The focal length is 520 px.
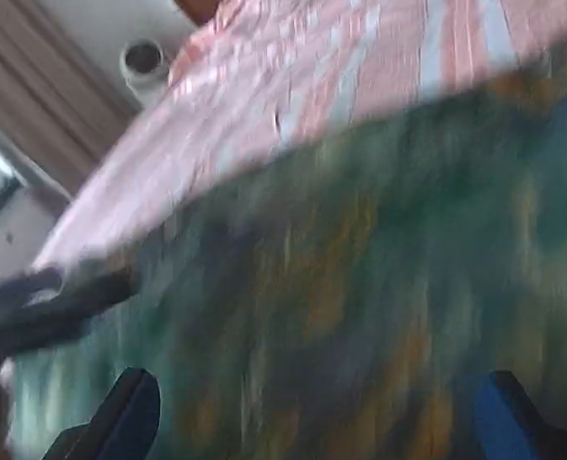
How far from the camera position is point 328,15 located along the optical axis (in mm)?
958

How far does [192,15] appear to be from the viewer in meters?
2.039

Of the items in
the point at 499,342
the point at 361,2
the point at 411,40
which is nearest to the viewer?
the point at 499,342

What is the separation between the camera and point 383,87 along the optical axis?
1.756ft

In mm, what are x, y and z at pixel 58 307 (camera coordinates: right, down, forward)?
(-117, 39, 252)

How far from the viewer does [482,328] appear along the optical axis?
0.188 metres

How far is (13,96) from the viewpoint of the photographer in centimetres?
220.2

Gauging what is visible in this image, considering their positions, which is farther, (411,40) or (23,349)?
(411,40)

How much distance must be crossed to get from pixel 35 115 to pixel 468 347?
99.11 inches

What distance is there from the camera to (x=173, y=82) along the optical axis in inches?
70.15

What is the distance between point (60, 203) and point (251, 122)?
78.92 inches

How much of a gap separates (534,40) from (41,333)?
43.8cm

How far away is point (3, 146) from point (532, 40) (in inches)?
93.83

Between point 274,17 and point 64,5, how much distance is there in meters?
1.636

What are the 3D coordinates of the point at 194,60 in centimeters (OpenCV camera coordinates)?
(-32.9, -61.7, 182.0)

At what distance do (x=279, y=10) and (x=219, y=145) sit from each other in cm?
76.0

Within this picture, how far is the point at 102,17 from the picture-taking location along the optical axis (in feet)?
7.748

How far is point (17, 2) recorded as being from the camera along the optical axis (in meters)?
2.242

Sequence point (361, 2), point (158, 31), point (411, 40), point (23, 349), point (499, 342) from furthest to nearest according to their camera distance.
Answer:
1. point (158, 31)
2. point (361, 2)
3. point (411, 40)
4. point (23, 349)
5. point (499, 342)

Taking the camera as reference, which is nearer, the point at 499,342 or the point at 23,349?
the point at 499,342

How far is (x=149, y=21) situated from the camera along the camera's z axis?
2312 mm

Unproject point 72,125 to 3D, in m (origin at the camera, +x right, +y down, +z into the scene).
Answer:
(-1.053, -0.523, 2.428)

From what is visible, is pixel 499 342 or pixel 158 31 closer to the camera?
pixel 499 342
